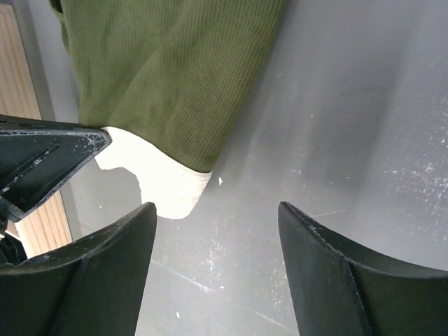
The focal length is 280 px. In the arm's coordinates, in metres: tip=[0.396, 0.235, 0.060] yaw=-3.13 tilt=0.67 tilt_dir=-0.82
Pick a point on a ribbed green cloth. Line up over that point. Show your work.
Ribbed green cloth: at (166, 69)
Going straight down, the gripper lands at: (248, 178)
Offset right in the picture ~ -0.046 m
Offset up in the picture ~ 0.069 m
Picture right, in the arm's axes = (cos(yaw), sin(yaw)) = (cos(-3.13), sin(-3.13)) = (-1.000, -0.012)
Picture up, in the arm's axes = (-sin(yaw), cos(yaw)) = (0.012, -1.000)
Move = offset right * picture right + offset up * picture up = -0.046 * (-1.000, -0.012) + 0.069 * (0.012, -1.000) = (0.047, -0.068) m
Target = tip + move = (0.396, 0.235) + (0.047, -0.068) = (0.443, 0.167) m
Distance to move = sqrt(0.047**2 + (-0.068)**2) = 0.083 m
Lined up before the move (within 0.02 m)? 0.083 >= 0.02, so no
